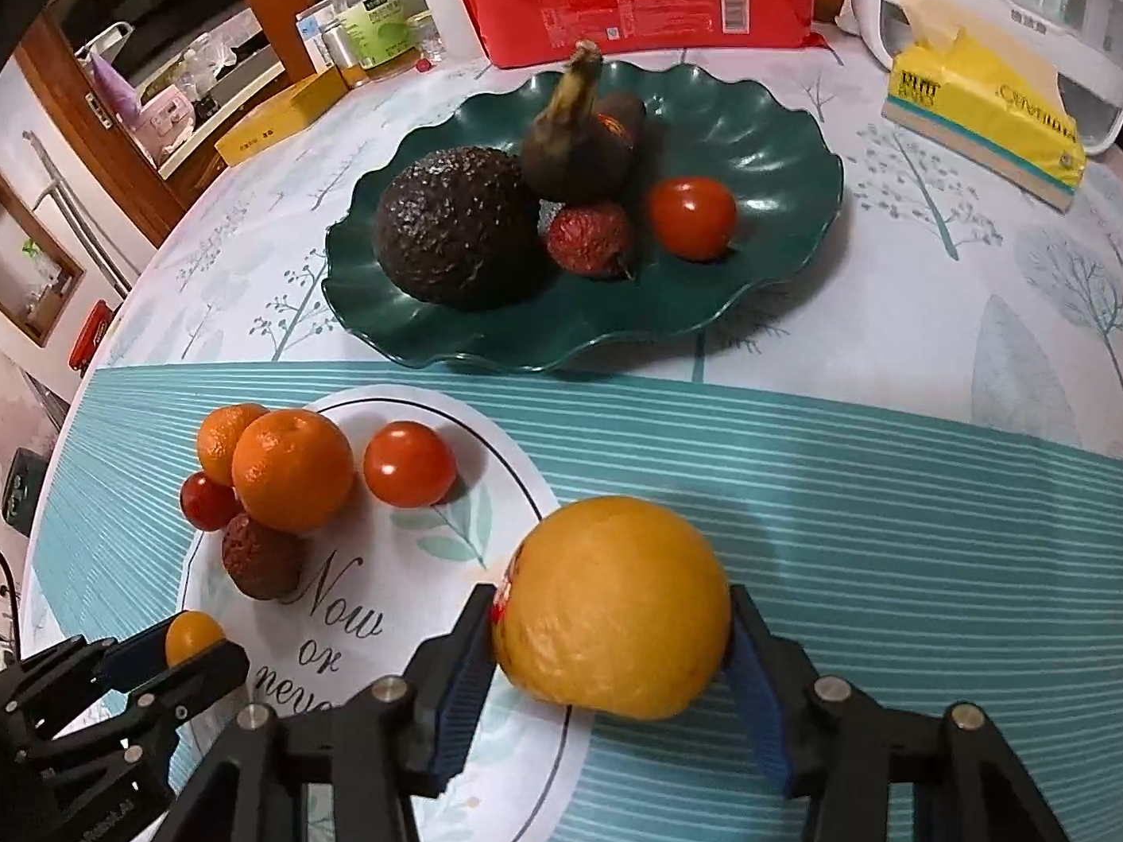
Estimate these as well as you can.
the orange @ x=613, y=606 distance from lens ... 9.1 centimeters
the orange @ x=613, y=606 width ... 4.9 centimeters
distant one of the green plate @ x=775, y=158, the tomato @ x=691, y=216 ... The green plate
